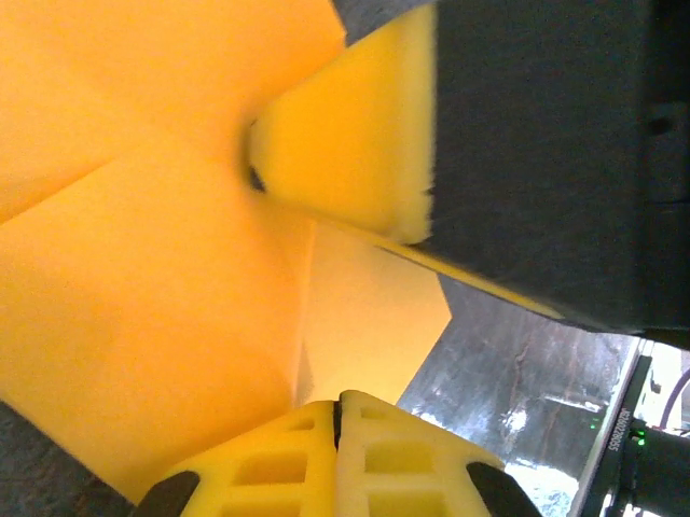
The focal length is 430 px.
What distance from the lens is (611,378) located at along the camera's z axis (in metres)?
0.321

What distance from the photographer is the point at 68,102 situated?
0.205 ft

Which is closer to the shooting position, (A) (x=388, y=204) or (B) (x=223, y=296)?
(A) (x=388, y=204)

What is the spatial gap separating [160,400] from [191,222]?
0.103 ft

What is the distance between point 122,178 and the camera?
0.222 feet

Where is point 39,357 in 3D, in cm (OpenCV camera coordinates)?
(-4.3, 1.4, 6.0)

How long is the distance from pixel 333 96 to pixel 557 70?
0.106 ft

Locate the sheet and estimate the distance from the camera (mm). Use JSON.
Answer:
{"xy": [140, 269], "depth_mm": 70}

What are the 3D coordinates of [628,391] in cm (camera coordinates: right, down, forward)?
(25.0, 11.4, 36.4)

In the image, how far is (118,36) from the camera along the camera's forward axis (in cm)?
6.7

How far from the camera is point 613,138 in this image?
5.8cm

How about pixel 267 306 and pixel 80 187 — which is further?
pixel 267 306

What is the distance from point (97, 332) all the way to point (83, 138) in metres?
0.030

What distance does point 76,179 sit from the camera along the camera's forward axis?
6.3 cm

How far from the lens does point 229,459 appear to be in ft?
0.215

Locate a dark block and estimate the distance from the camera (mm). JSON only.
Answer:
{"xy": [539, 151], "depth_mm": 59}

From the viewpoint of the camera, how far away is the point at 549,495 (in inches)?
9.24

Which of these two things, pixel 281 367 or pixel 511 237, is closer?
pixel 511 237

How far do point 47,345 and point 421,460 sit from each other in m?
0.061
